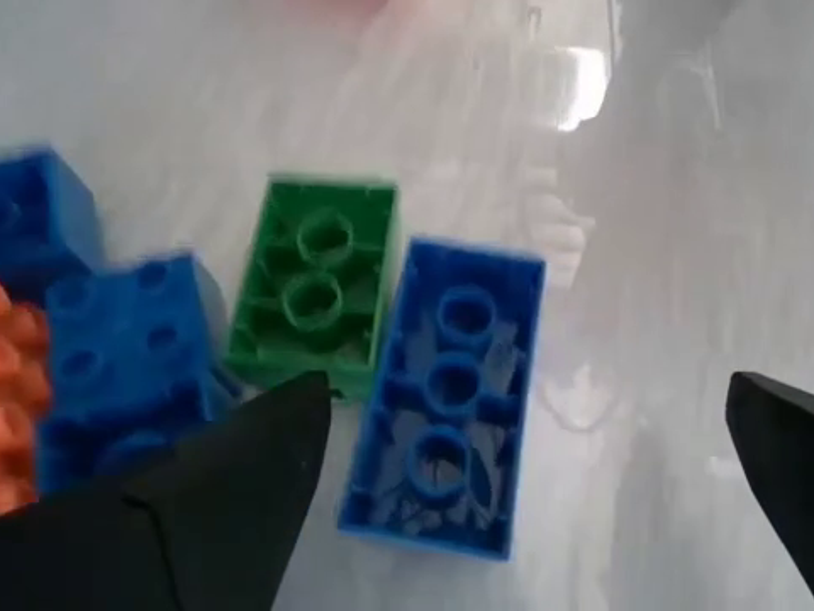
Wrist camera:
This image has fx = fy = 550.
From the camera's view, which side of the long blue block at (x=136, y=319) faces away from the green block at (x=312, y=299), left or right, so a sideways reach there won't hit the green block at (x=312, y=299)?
Left.
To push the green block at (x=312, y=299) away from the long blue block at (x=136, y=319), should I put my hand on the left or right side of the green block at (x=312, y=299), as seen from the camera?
Left.
